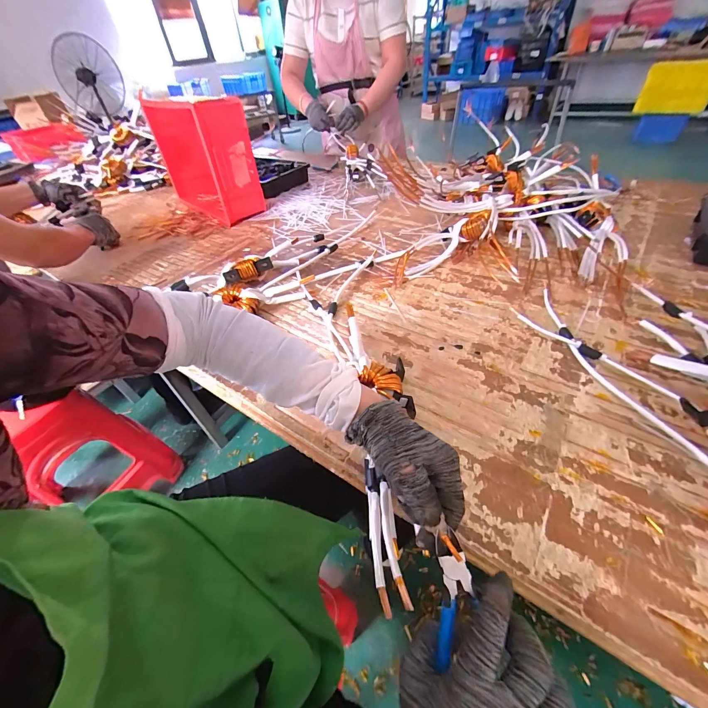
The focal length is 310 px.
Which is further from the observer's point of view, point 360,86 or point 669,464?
point 360,86

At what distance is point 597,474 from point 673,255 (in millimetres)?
614

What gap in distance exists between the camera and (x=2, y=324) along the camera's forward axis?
18.0 centimetres

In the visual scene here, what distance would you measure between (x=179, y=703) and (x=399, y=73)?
177.3cm

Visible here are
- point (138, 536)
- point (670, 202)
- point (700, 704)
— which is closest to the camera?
point (700, 704)

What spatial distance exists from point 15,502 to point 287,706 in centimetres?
39.1

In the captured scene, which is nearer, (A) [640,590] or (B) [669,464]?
(A) [640,590]

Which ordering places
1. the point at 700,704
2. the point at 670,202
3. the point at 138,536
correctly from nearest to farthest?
the point at 700,704, the point at 138,536, the point at 670,202

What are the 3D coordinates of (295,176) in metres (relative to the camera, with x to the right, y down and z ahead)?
(-0.214, -0.651, 1.139)

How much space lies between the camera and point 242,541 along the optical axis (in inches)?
16.36

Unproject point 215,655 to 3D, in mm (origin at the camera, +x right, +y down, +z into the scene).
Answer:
(-144, 313, 322)

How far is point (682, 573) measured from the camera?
0.298 meters

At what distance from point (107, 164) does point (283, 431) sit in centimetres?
142.1

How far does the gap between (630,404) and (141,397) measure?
169.2 cm

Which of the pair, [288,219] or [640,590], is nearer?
[640,590]

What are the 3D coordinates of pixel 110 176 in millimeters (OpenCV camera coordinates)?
(-961, -700, 1223)

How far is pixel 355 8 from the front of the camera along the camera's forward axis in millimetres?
1119

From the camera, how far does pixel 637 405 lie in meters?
0.426

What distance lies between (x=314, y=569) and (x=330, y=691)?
17.9 centimetres

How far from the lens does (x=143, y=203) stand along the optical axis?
1185 mm

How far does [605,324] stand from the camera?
0.543 metres

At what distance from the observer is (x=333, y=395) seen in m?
0.294

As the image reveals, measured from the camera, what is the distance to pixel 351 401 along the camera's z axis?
0.291 m
